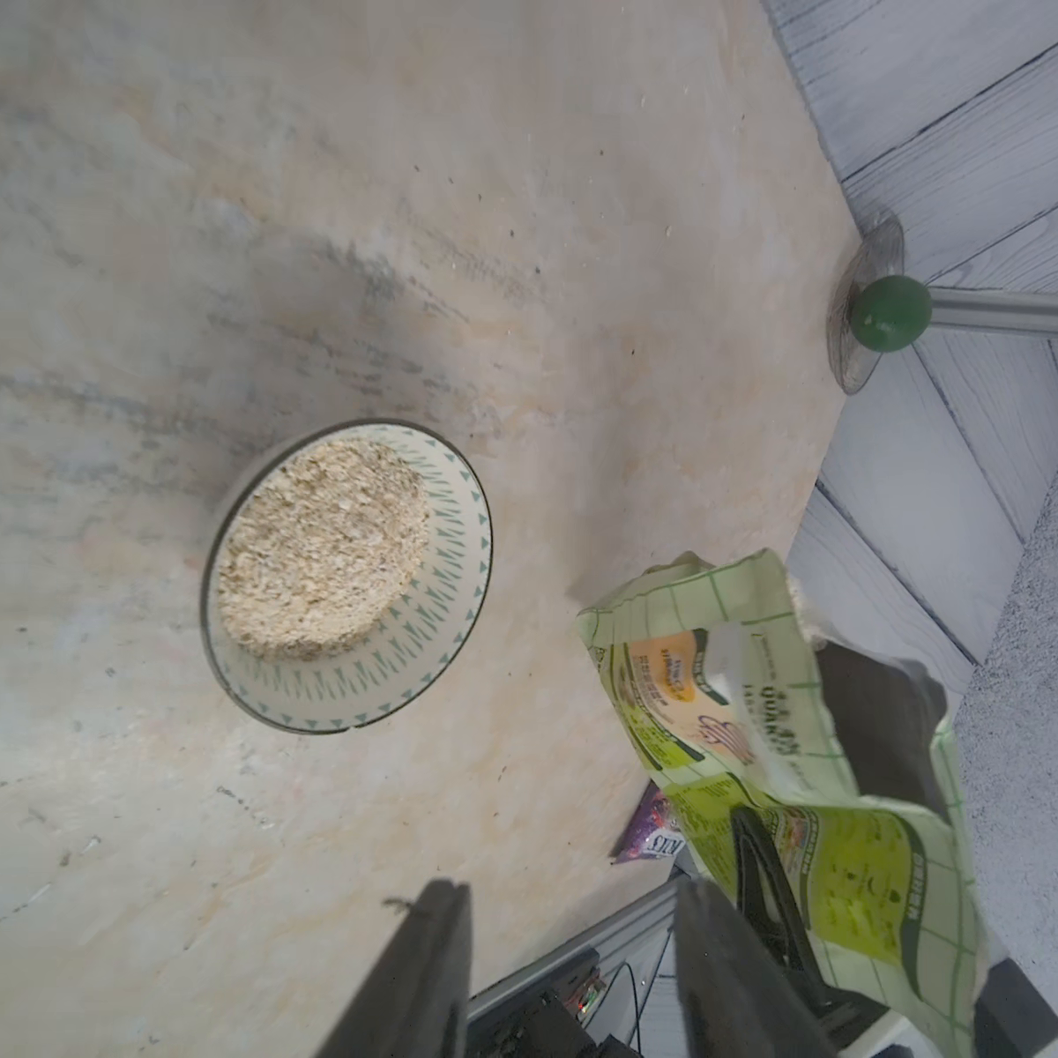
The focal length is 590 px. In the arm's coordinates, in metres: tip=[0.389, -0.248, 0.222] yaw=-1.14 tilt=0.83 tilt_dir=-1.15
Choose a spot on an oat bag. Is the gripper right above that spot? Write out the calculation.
Oat bag: pixel (768, 718)
Spot straight below the gripper: (148, 527)
Gap right in the image ≈ 0.128 m
Gap up in the image ≈ -0.059 m
Image right, in the arm's axes = (cos(yaw), sin(yaw)) = (cos(-1.14), sin(-1.14)) = (0.418, -0.909)
Image up, in the arm's axes = (-sin(yaw), cos(yaw)) = (0.909, 0.418)
Move = gap right · image right + gap up · image up = 0.128 · (0.418, -0.909) + (-0.059) · (0.909, 0.418) = (0.000, -0.141) m
Target = tip + move = (0.389, -0.248) + (0.000, -0.141) = (0.389, -0.389) m
Length of the move = √(0.000² + (-0.141)²) = 0.141 m
Lined up (within 0.02 m)? 0.141 ≥ 0.02, so no
